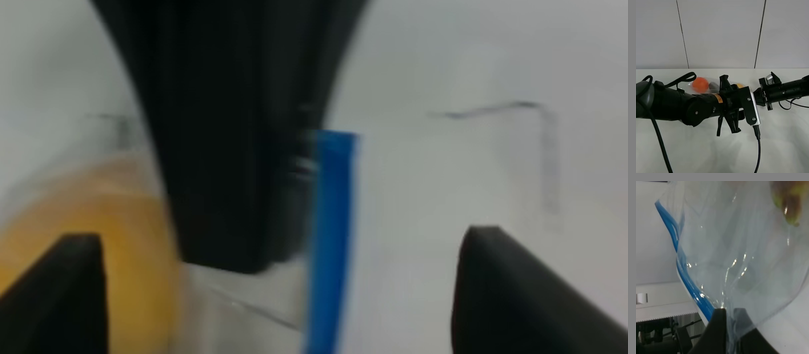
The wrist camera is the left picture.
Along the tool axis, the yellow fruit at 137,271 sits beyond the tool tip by 117 mm.
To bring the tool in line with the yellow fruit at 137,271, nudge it left.
